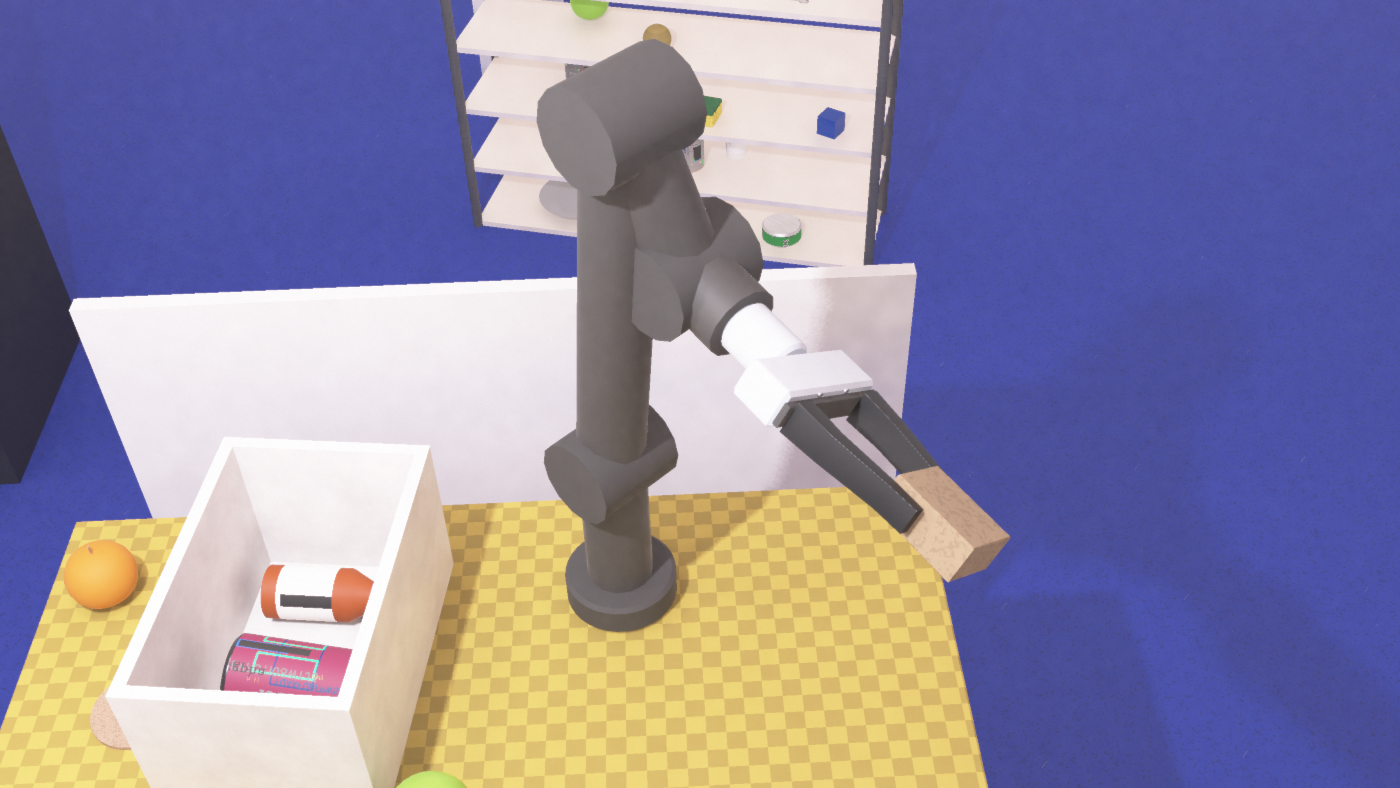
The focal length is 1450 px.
1. Find the real distance, not the image one, between the spot at pixel column 1375, row 152 and the box at column 950, row 525. [m]
2.80 metres.
2. Is the spot at pixel column 432, row 595 less than 1 metre away from where the picture was taken?
No.
3. What's the camera depth reading for the bottle at column 314, row 593? [m]
1.40 metres.
4. Say which is more distant from the camera: the box at column 950, row 525 or the spot at pixel column 1375, row 152.
The spot at pixel column 1375, row 152.
5. What's the camera depth reading for the spot at pixel column 215, row 682? [m]
1.36 metres.
6. what is distance of the spot at pixel column 830, row 39 to the camera
[m]
2.89 metres.
7. Camera distance of the spot at pixel column 1058, row 227? [m]
3.14 metres.
8. What depth does the camera see the spot at pixel column 215, row 683 at? [m]
1.36 metres.
